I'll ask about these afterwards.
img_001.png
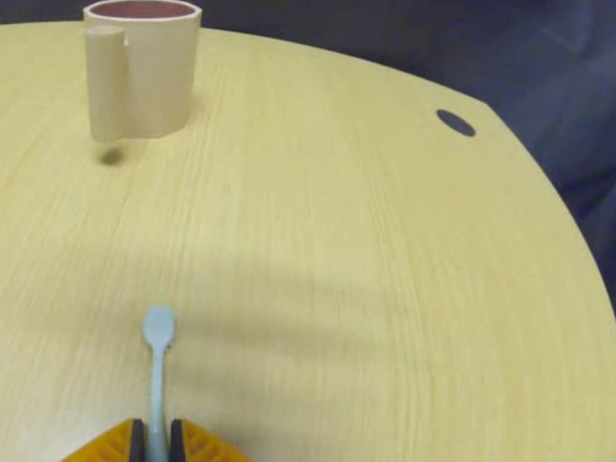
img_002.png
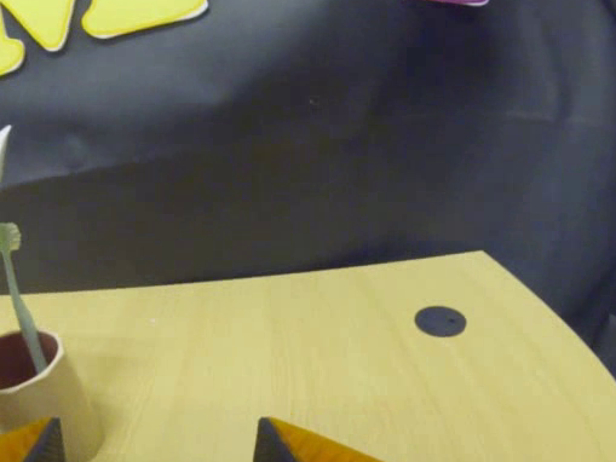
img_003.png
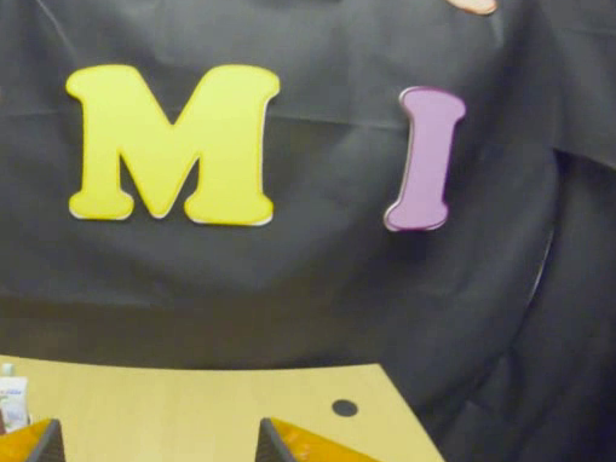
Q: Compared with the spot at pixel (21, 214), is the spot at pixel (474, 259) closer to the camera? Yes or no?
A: no
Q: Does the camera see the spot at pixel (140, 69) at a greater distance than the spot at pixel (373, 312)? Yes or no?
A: no
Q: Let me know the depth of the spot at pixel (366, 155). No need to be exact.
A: about 70 cm
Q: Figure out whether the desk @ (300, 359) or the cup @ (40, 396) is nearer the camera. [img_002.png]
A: the cup
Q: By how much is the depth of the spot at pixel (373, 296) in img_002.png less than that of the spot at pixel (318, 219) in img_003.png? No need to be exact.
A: 28 cm
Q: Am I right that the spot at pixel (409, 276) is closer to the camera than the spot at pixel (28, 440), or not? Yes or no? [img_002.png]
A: no
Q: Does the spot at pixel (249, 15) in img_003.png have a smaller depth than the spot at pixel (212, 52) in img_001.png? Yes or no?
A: no
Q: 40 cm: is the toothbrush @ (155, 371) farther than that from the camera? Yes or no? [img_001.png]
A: no
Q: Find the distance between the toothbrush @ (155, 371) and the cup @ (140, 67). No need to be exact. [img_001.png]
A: about 22 cm
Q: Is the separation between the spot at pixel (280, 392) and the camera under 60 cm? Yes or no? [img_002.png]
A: yes
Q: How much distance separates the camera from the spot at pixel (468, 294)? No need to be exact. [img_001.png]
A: about 27 cm
